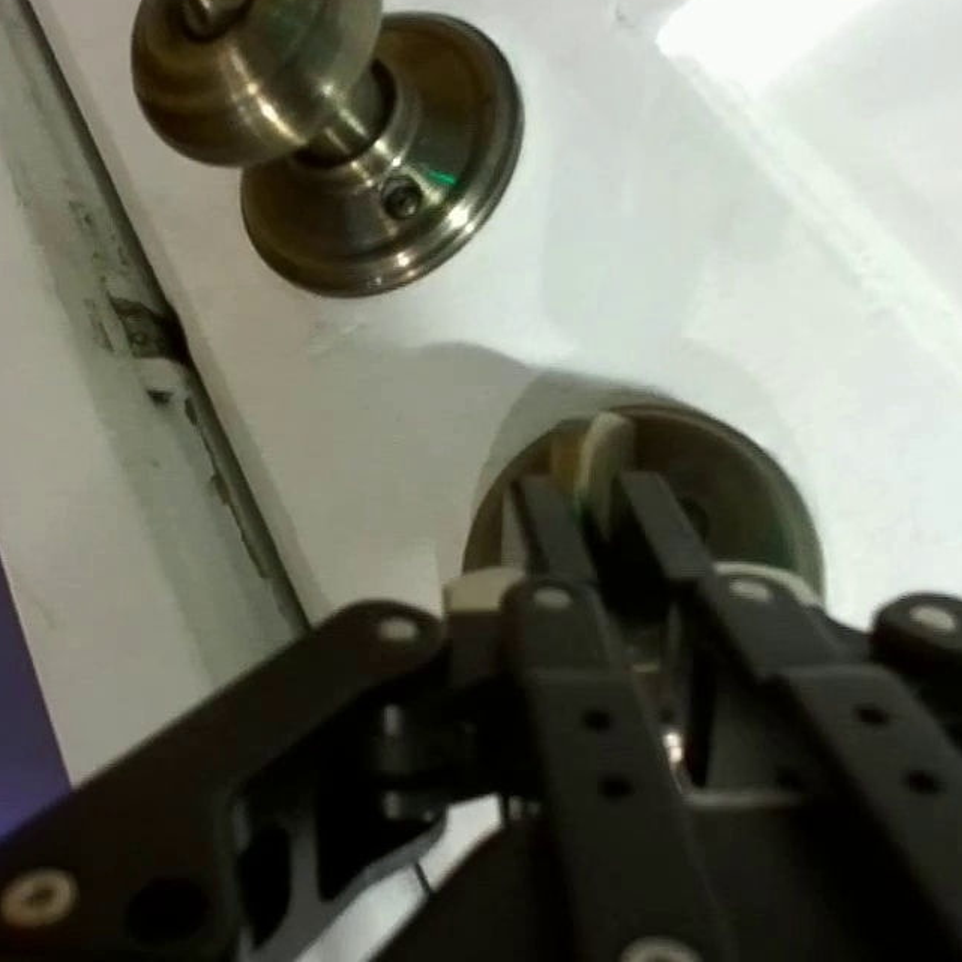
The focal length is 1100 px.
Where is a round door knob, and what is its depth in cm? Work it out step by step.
Position in the image: (257, 21)
Endpoints: (134, 33), (378, 33)
Size in pixels = 378 - 134 = 244 px
True size ≈ 4.6 cm
Depth = focal length · true size / size in pixels = 1100 · 4.6 / 244 = 20.7 cm
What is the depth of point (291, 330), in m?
0.24
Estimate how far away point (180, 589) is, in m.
0.21
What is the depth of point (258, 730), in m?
0.10
